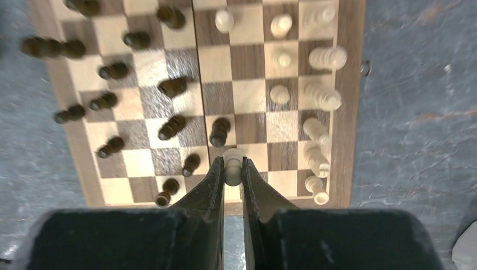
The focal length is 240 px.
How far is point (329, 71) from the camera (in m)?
0.21
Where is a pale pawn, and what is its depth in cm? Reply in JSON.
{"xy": [282, 22], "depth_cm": 18.0}
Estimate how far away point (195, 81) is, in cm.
22.1
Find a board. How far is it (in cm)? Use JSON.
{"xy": [121, 179], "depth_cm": 25.5}
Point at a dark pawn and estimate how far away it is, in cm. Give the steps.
Position in the image: (115, 144)
Edges: (97, 153), (123, 140)
Size in pixels = sqrt((123 - 97)**2 + (153 - 140)**2) = 29 px
Physical size ~ 2.7 cm
Depth = focal length * physical size / size in pixels = 240 * 2.7 / 29 = 22.3 cm
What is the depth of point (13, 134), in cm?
27.1
